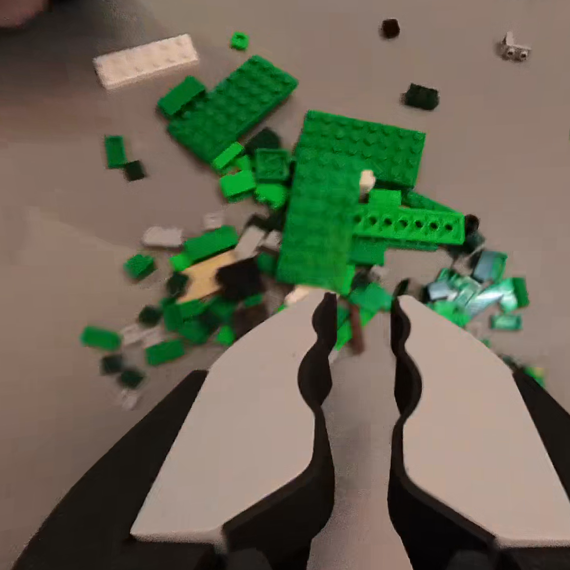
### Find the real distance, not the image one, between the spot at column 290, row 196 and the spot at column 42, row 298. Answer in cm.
12.4 centimetres

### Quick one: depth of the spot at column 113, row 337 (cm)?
21.1 centimetres

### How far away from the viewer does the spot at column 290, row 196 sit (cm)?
22.2 centimetres

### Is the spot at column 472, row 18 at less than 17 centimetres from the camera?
No

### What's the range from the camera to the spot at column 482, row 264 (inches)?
8.1 inches

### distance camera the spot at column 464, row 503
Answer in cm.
5.9 centimetres

